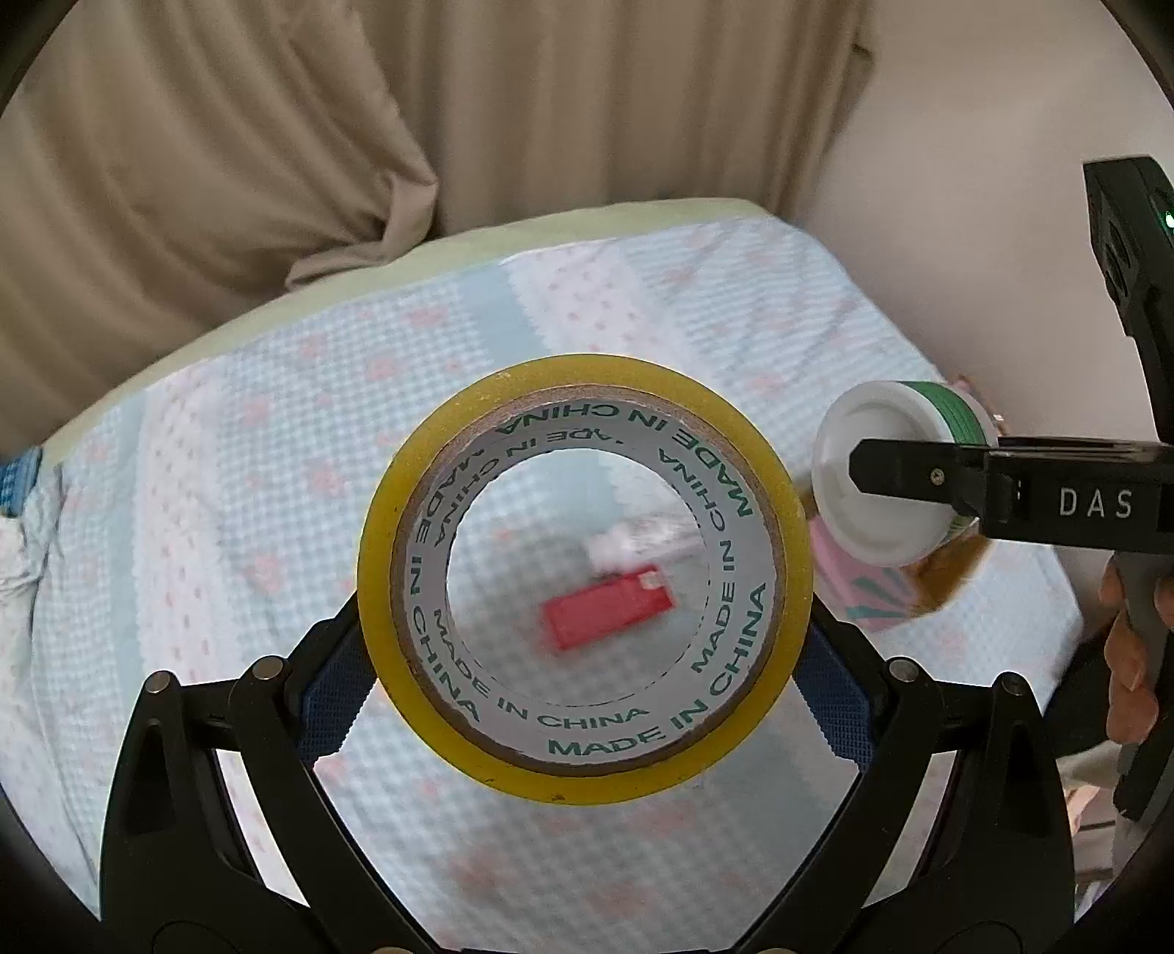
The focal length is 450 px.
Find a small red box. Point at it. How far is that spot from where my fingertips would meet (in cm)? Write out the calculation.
Where the fingertips would meet: at (585, 573), depth ≈ 13.1 cm
Small red box: at (580, 617), depth ≈ 35.3 cm
Forward = object depth - fingertip depth = 35.3 - 13.1 = 22.2 cm
Right of the fingertips ≈ -0.5 cm
Down from the fingertips ≈ 9.8 cm
Total distance = √(forward² + right² + down²) = √(22.2² + (-0.5)² + 9.8²) = 24.3 cm
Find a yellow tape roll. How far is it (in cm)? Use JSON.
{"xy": [662, 746], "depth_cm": 7.7}
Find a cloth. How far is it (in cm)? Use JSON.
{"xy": [218, 498], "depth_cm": 39.2}
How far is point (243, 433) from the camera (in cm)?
43.8
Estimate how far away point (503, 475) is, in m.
0.450
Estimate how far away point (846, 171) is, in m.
0.670
